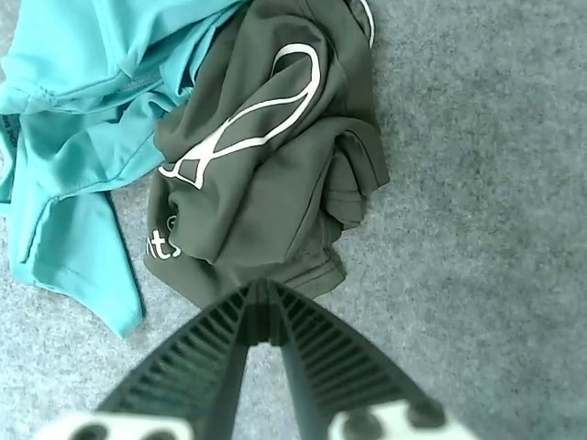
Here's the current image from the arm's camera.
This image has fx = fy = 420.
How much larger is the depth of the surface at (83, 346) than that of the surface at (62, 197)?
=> 3.7 centimetres
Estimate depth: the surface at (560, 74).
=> 22.5 centimetres
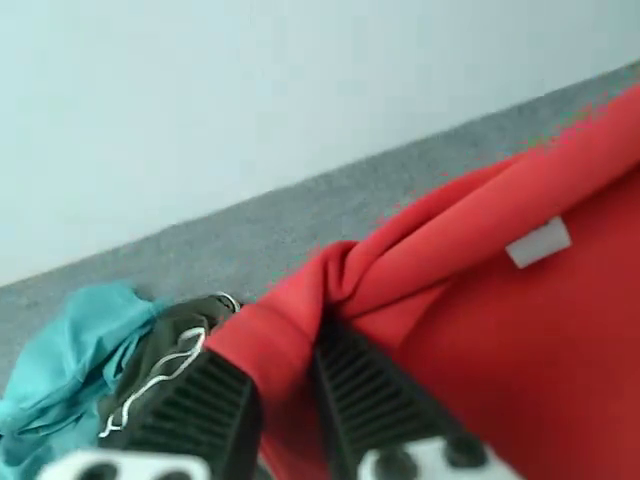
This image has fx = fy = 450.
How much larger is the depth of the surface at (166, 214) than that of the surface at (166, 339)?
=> 21.5 centimetres
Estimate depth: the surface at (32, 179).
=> 51.8 centimetres
